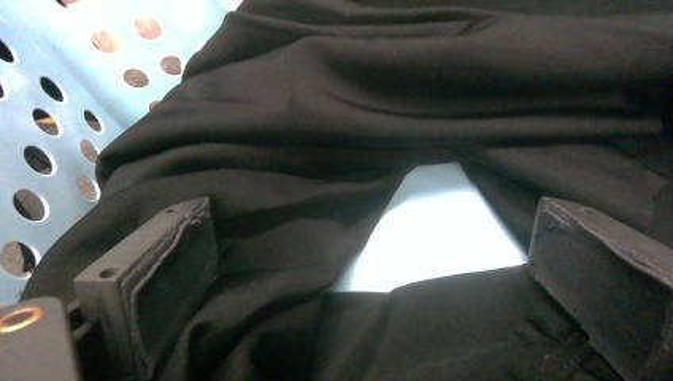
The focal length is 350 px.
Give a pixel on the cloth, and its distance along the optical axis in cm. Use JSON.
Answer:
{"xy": [334, 143], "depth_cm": 9.7}

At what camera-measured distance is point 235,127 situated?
9.6cm

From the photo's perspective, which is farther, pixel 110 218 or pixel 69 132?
pixel 69 132

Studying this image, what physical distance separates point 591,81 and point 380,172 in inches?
2.48

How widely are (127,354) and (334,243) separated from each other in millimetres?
55

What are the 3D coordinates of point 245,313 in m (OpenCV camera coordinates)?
(-0.022, 0.030, 0.084)

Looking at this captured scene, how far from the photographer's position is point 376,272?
3.87 inches

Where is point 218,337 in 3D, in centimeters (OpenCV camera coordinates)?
(-2.8, 3.4, 8.0)

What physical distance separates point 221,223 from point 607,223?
93 mm

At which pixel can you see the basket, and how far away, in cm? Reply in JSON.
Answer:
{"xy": [48, 102], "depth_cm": 10.4}

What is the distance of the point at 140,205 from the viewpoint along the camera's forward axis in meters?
0.090

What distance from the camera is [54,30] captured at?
0.109 metres

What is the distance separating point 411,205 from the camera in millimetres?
106

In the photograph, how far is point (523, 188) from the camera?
4.00 inches

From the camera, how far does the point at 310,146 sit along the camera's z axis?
97mm

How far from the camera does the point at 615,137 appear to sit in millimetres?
101

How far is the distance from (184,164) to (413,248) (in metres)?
0.069
